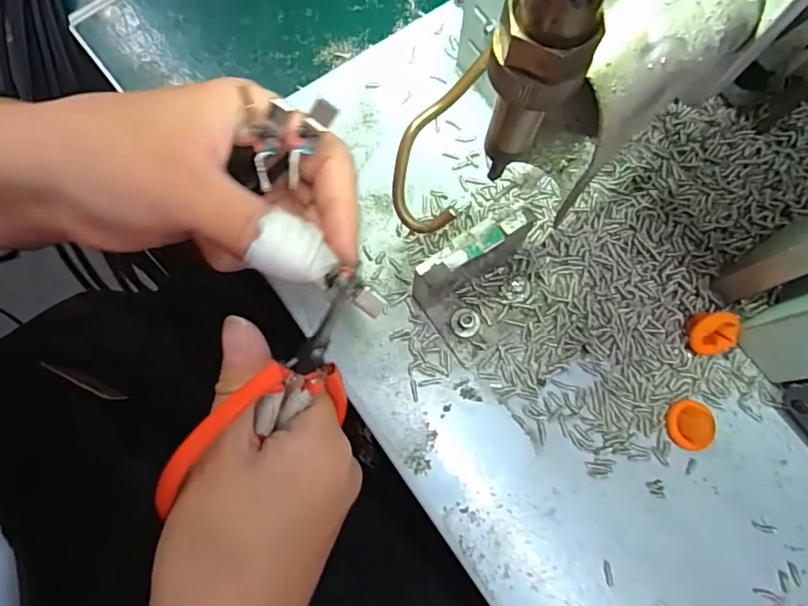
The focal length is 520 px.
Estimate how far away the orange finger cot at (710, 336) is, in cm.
22.2
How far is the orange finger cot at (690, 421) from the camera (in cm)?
21.5
